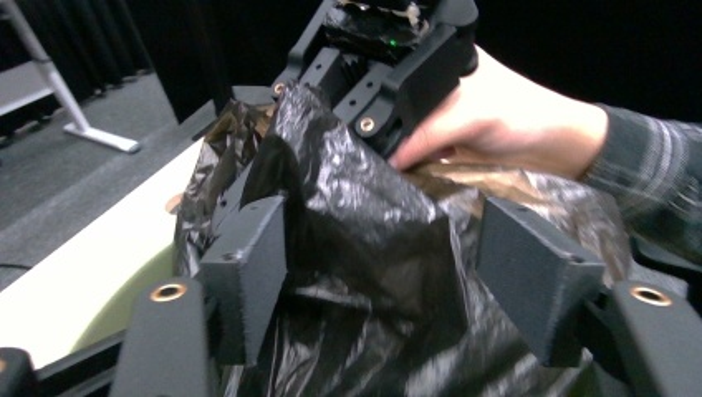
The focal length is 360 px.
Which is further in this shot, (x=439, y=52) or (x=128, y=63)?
(x=128, y=63)

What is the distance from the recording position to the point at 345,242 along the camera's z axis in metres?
0.115

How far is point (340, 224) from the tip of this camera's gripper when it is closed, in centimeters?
1.4

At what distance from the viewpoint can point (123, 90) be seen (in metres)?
2.144

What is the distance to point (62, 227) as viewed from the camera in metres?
1.332

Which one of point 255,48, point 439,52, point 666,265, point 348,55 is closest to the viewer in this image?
point 439,52

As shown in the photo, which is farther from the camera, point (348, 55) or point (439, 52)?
point (348, 55)

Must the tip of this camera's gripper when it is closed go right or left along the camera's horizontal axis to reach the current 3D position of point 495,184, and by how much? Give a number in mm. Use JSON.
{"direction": "right", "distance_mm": 49}

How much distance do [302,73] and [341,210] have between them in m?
0.075

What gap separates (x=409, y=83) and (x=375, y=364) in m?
0.098

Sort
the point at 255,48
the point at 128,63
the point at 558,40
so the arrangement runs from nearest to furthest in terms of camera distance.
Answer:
the point at 558,40, the point at 255,48, the point at 128,63

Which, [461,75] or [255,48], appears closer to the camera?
[461,75]

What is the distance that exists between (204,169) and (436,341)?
0.404ft

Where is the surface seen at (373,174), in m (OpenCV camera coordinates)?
(0.008, -0.008, 0.118)

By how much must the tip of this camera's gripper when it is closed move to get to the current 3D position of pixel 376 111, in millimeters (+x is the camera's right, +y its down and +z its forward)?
(-1, -38, 17)

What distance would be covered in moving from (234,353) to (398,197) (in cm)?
5.9

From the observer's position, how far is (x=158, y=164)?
5.234 feet

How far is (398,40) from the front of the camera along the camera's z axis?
135mm

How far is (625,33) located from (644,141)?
2.333 ft

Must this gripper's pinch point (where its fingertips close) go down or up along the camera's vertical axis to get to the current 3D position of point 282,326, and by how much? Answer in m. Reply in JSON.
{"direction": "down", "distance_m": 0.029}

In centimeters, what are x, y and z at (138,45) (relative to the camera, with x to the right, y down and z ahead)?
(-131.5, -95.0, 221.7)

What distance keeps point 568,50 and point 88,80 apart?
234.5 cm

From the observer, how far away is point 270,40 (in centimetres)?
150.4

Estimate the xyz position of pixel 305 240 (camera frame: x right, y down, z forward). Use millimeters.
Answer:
(-12, 12, 99)

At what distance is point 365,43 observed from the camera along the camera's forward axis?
143 mm

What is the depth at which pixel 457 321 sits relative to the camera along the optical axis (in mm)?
106

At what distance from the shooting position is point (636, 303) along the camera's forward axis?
5.9 cm
